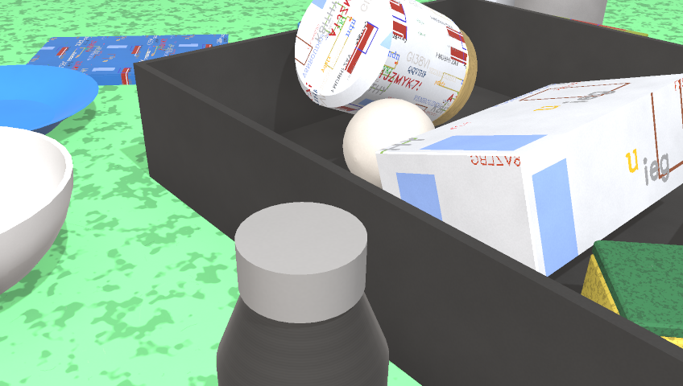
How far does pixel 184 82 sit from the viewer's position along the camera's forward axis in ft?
1.304

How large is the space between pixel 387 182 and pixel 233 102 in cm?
15.2

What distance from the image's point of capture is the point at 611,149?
0.299 metres

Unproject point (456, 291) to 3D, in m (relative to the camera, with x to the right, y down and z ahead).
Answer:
(0.040, 0.035, 0.227)

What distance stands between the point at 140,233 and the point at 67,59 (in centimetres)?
30.5

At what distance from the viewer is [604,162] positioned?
29.5cm

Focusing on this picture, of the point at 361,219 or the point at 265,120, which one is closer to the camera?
the point at 361,219

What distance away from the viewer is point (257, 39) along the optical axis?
42.3 cm

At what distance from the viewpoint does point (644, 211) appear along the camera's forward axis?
37.8 cm

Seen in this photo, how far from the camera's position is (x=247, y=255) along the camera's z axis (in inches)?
5.45

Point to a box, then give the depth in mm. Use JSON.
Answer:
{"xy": [547, 166], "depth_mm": 267}

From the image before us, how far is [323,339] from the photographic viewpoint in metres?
0.142

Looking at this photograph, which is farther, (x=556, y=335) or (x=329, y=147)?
(x=329, y=147)

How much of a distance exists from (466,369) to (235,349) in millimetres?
115

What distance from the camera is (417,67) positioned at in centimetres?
38.7

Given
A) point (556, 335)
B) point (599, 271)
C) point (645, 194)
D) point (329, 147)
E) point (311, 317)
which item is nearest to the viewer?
point (311, 317)

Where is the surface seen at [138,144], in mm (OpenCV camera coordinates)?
(-144, -34, 454)

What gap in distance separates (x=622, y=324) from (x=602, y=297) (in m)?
0.093
